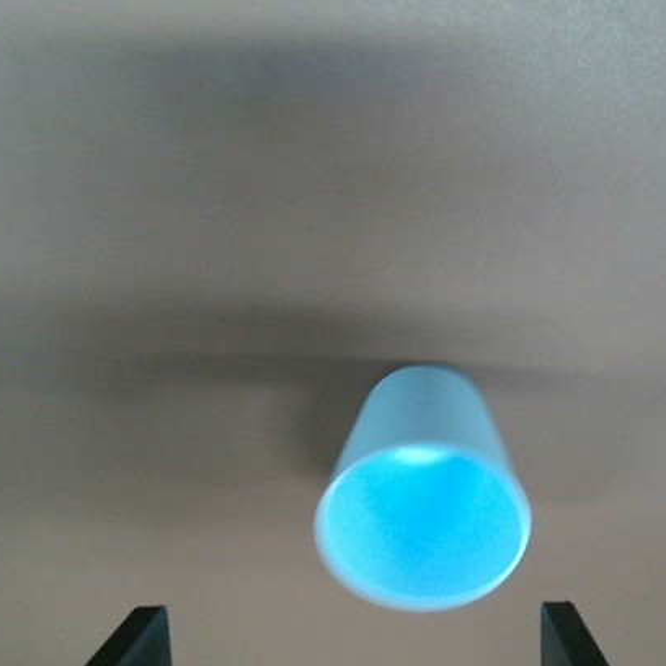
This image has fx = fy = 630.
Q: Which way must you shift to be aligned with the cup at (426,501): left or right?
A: Right.
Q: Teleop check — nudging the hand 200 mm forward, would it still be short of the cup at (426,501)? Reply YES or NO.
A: NO.
